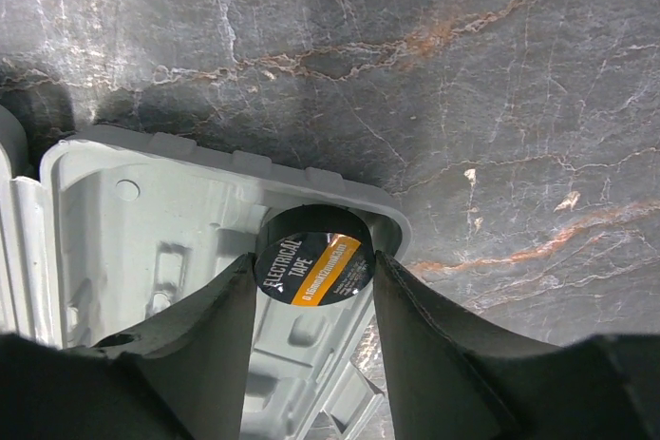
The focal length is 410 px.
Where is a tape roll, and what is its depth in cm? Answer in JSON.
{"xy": [313, 266], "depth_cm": 14.2}
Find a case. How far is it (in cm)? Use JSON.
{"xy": [59, 255], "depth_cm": 13.9}
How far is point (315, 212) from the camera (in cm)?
13.8
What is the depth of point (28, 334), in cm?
16.1
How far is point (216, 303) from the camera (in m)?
0.10
